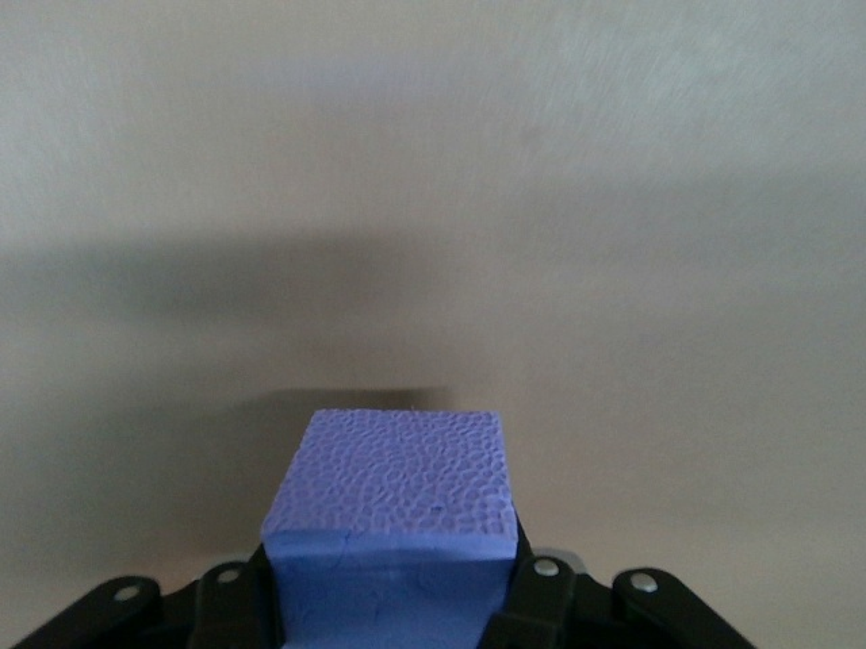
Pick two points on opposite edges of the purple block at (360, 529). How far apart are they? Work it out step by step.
Real size ≈ 5.7 cm
Edges: (263, 529), (516, 529)
Apparent size = 516 - 263 = 253 px
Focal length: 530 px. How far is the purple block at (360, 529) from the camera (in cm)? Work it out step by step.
Depth = focal length × real size / apparent size = 530 × 5.7 / 253 = 11.9 cm
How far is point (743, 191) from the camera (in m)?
0.192
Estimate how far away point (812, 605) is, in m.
0.245
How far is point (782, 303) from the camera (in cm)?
20.4
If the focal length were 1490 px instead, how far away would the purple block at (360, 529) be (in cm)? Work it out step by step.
Depth = focal length × real size / apparent size = 1490 × 5.7 / 253 = 33.6 cm
